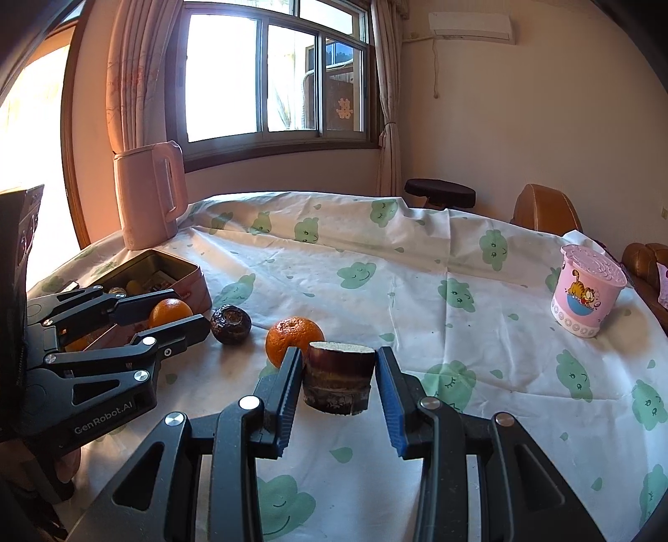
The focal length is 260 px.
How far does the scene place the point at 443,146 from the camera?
6.501ft

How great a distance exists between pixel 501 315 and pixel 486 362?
0.083 m

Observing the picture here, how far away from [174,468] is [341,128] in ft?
7.540

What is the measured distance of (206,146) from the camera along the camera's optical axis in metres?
1.070

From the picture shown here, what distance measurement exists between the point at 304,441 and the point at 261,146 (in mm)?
1531

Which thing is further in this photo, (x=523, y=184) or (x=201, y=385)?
(x=523, y=184)

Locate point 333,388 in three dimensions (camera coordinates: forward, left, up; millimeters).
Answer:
(104, 2, -43)

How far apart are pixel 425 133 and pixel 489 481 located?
2615 mm

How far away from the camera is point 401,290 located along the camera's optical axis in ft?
0.919

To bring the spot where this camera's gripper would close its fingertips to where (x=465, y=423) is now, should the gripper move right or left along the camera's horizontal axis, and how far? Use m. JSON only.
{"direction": "right", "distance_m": 0.041}

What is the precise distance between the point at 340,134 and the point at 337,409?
6.996ft

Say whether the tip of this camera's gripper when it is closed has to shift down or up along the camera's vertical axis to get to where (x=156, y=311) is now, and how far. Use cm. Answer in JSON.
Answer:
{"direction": "up", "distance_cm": 2.0}

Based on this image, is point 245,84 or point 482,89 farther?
point 482,89

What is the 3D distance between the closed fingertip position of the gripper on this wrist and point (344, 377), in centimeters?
2.5

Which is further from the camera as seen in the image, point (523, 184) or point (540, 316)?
point (523, 184)

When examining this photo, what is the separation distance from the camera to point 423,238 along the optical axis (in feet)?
1.108

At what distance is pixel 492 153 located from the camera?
5.654 ft

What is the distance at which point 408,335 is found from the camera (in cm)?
22.2

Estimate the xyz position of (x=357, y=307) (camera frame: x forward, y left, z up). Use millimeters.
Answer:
(259, -21, -20)

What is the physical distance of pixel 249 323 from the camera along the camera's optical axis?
0.223 metres

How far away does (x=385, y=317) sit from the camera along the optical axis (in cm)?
24.4

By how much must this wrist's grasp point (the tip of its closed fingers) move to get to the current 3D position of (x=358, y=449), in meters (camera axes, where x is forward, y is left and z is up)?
(0.006, -0.012, -0.064)

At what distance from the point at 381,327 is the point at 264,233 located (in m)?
0.275

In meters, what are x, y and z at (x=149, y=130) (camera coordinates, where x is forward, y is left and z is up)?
(0.721, 0.808, 0.675)

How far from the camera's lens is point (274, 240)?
391 millimetres

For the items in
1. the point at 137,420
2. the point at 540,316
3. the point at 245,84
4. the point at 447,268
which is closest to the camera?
the point at 137,420

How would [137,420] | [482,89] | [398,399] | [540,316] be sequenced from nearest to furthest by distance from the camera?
[398,399], [137,420], [540,316], [482,89]
